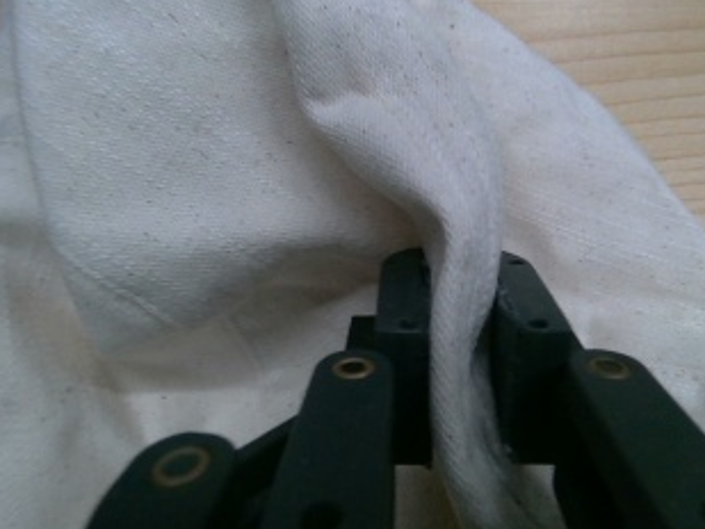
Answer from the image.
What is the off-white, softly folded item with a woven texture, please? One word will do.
Cloth

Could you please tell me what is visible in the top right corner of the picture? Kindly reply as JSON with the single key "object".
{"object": "wooden surface"}

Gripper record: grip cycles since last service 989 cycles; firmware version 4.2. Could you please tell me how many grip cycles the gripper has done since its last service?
989 cycles

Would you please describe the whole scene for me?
A dark robotic gripper is holding a fold of off-white cloth between its two jaws. The cloth is crumpled and fills most of the view, with a visible seam on the left. A light wooden surface shows in the top right corner.

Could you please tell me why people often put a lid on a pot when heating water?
A lid keeps heat in, so the water boils sooner.

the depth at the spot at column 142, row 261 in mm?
96 millimetres.

